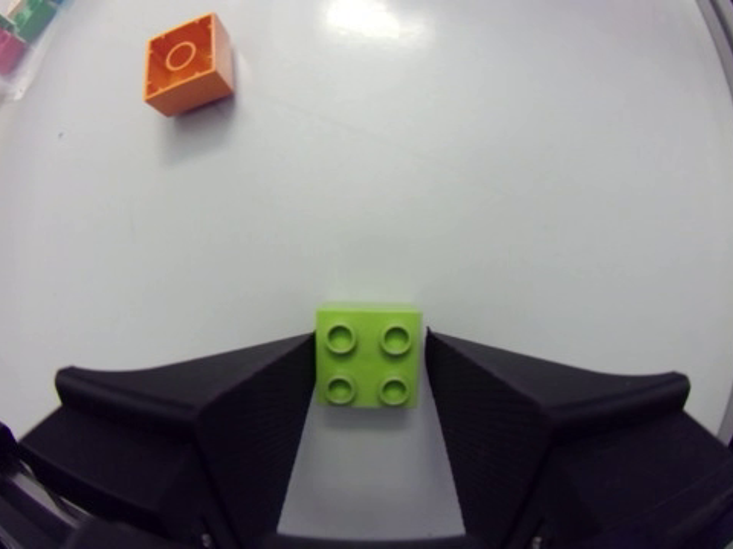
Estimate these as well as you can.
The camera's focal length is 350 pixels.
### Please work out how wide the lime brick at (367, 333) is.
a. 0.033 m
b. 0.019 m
a

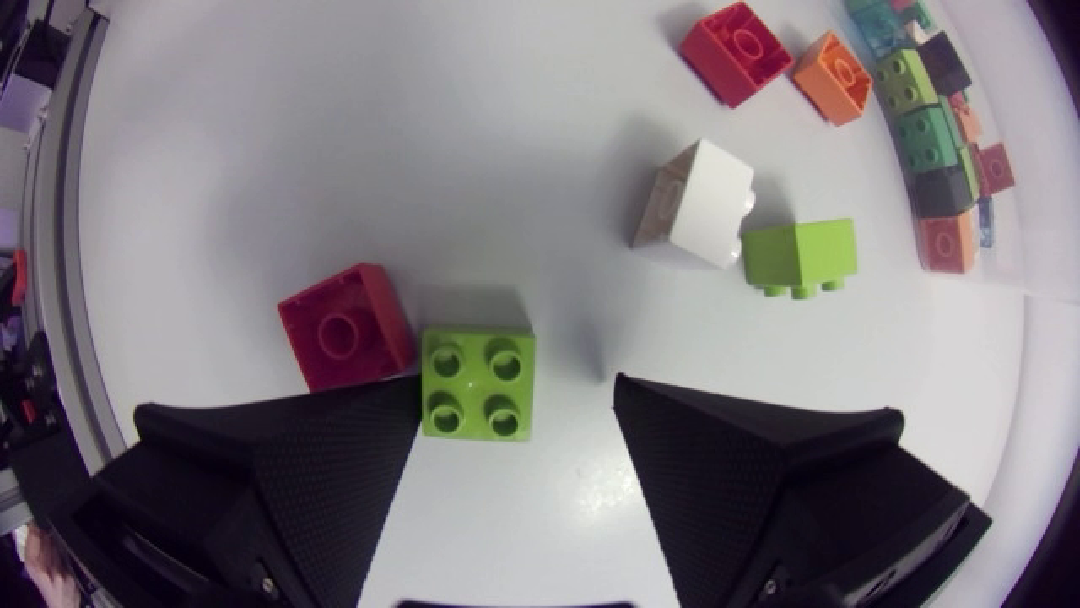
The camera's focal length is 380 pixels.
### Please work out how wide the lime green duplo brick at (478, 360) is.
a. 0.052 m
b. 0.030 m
b

